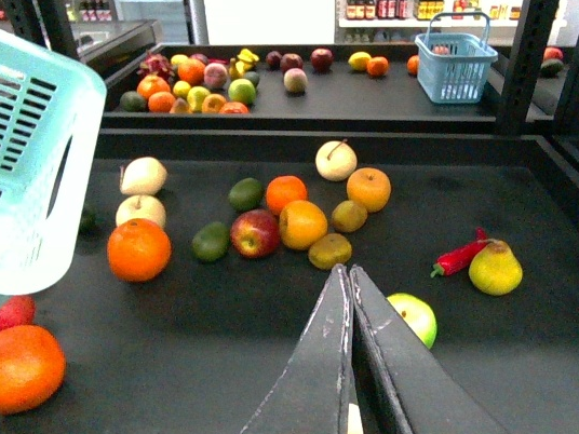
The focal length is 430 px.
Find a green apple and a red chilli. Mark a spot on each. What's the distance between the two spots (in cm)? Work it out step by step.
Green apple: pixel (414, 314), depth ≈ 54.1 cm
Red chilli: pixel (459, 257), depth ≈ 68.9 cm
Gap in the image plane ≈ 11.9 cm
Depth gap = 68.9 - 54.1 = 14.8 cm
Distance = √(gap in the image plane² + depth gap²) = √(11.9² + 14.8²) = 19.0 cm
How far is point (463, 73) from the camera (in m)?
1.332
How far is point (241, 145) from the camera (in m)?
1.003
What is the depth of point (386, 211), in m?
0.846
